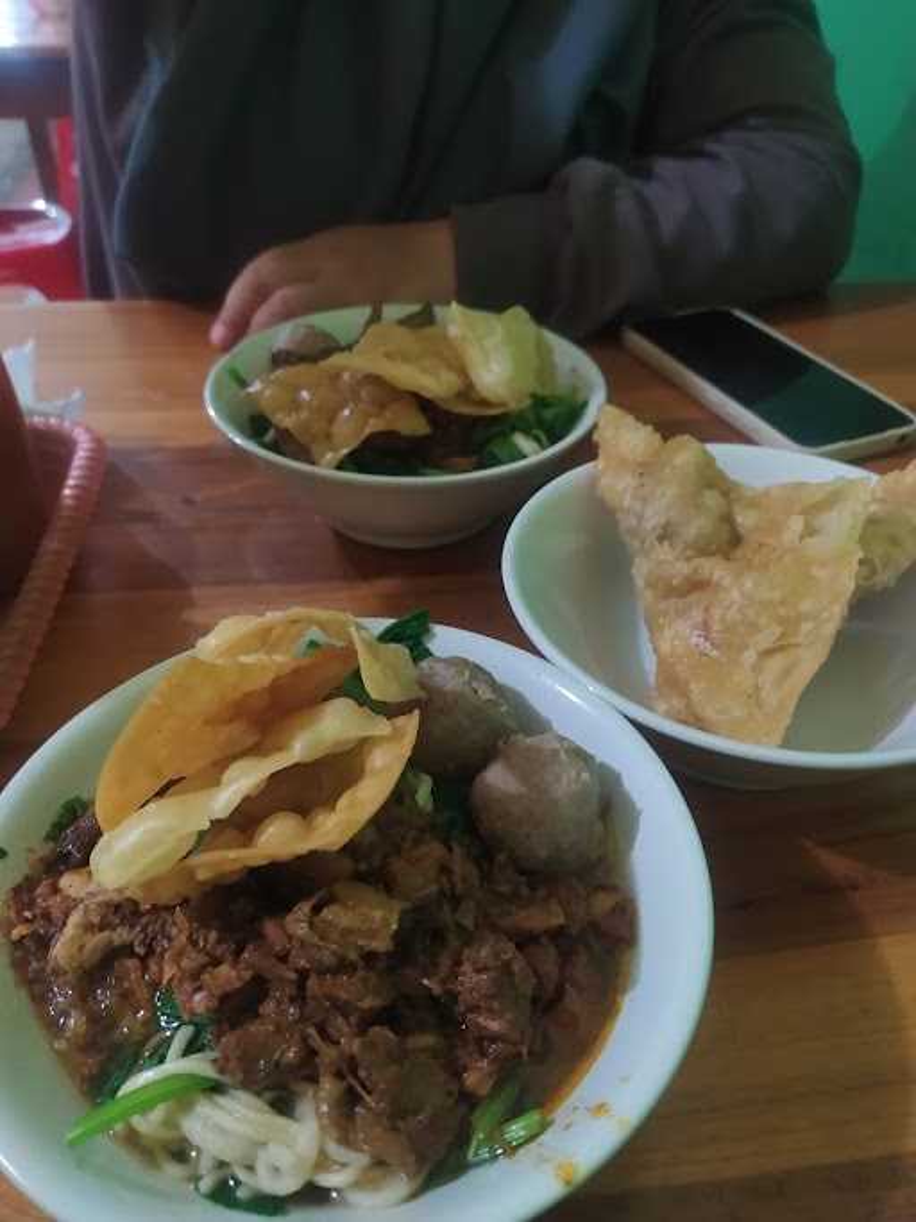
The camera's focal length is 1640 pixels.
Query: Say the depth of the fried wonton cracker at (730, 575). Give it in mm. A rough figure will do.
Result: 525
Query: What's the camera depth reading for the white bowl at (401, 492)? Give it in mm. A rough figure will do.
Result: 571
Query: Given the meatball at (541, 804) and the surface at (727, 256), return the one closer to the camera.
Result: meatball at (541, 804)
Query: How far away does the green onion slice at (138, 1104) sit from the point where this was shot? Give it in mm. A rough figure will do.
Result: 402
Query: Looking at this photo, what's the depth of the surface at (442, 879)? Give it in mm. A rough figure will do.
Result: 430
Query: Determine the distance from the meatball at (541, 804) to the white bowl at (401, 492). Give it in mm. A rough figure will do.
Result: 171
